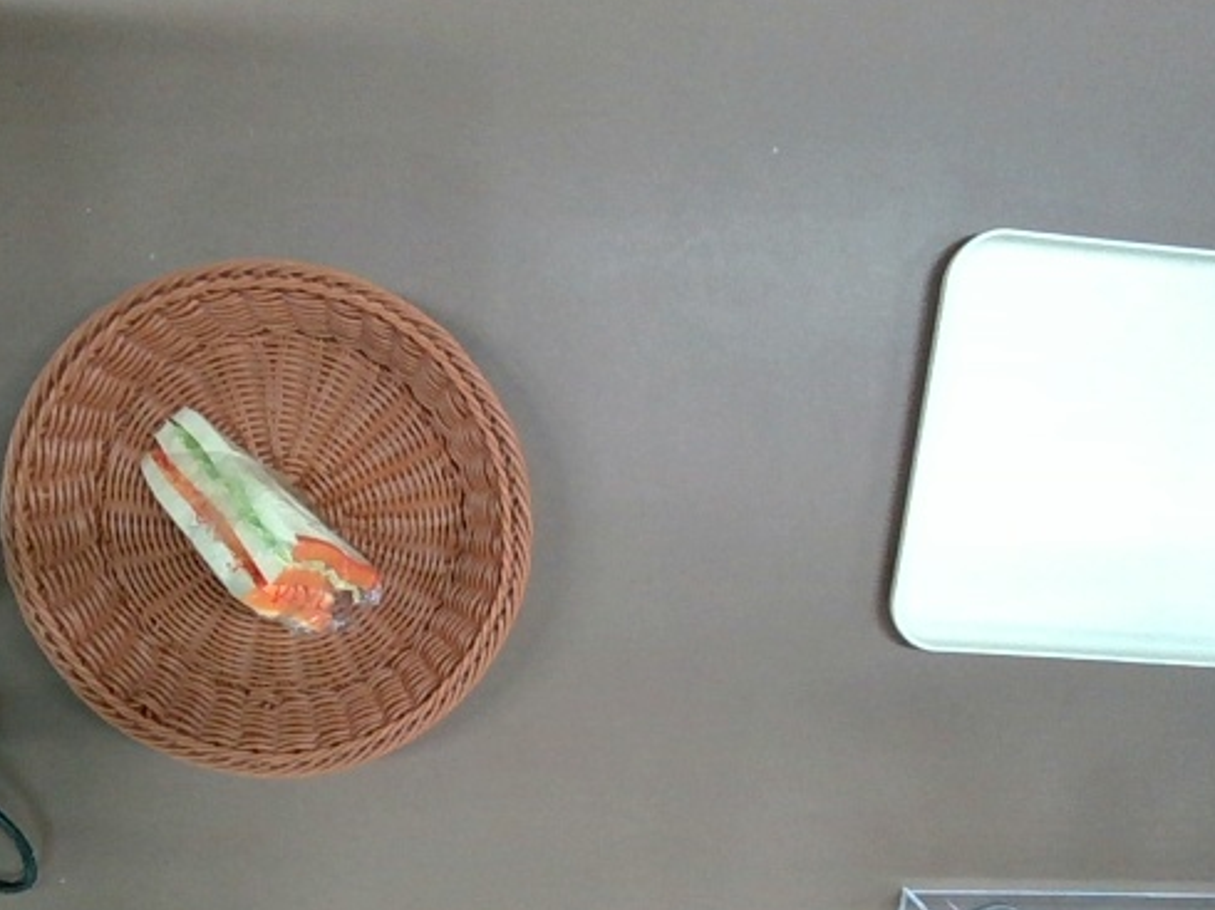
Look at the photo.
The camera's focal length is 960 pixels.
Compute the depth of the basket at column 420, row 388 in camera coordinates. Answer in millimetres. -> 559 mm
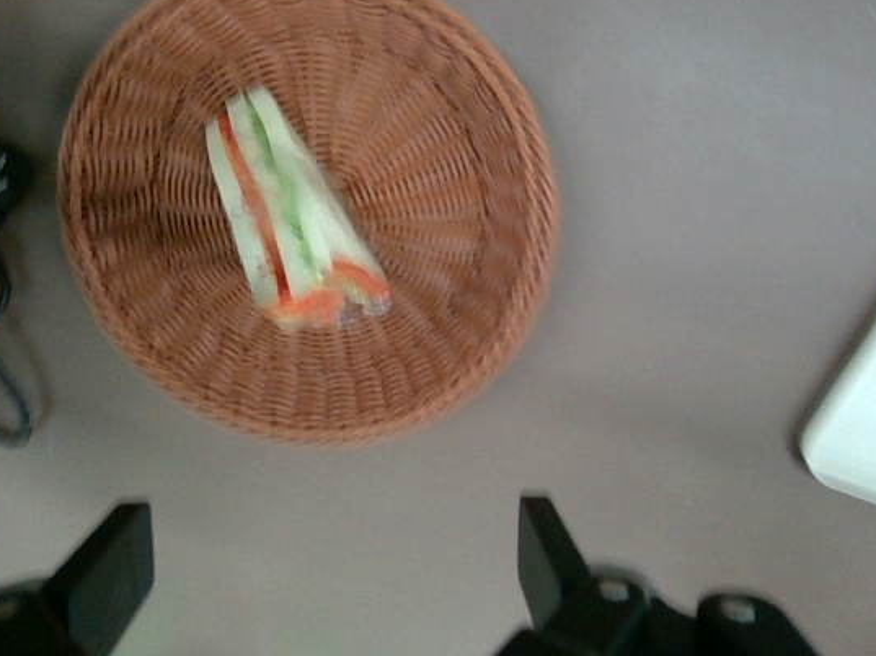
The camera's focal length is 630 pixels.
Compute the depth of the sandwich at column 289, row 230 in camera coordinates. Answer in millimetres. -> 315 mm
